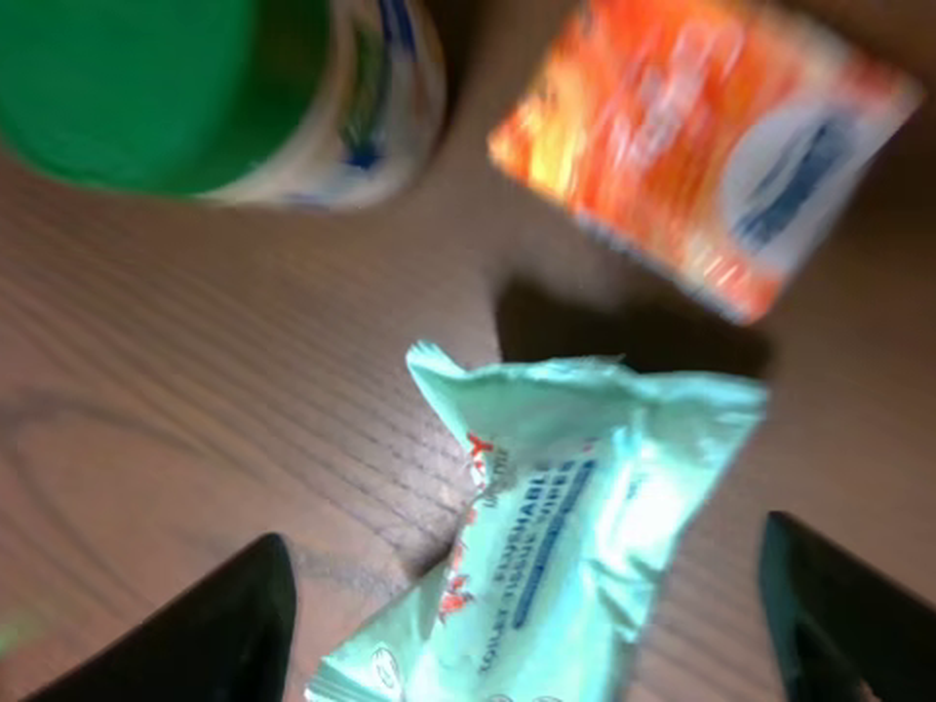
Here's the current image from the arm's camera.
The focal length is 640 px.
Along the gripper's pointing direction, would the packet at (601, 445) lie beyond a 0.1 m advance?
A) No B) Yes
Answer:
A) No
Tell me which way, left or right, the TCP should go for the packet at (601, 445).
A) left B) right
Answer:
B) right
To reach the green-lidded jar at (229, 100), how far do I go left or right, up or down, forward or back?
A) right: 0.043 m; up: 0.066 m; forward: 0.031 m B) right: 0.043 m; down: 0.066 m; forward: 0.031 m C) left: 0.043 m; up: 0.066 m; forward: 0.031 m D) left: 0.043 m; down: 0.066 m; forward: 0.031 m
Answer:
C) left: 0.043 m; up: 0.066 m; forward: 0.031 m
